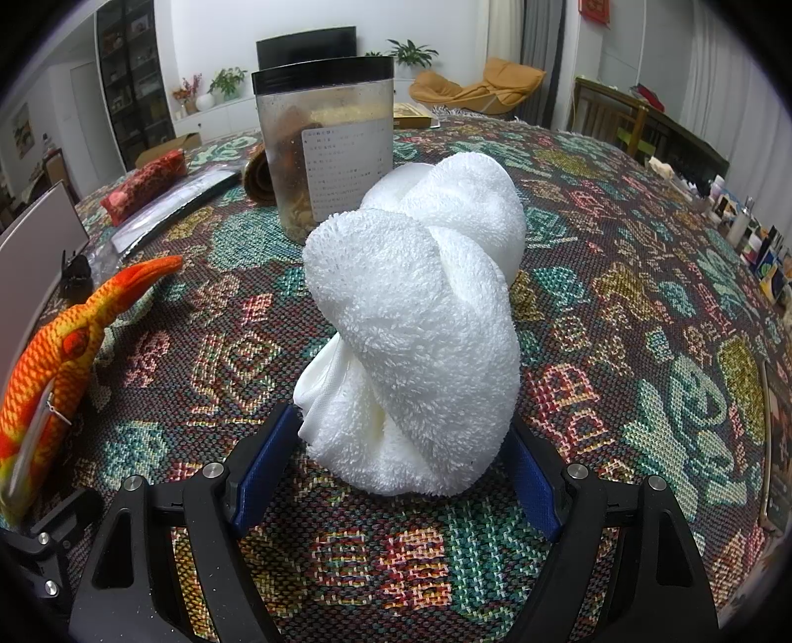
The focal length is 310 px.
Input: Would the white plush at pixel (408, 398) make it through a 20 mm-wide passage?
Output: No
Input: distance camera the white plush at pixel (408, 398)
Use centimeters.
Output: Maybe 6.4 cm.
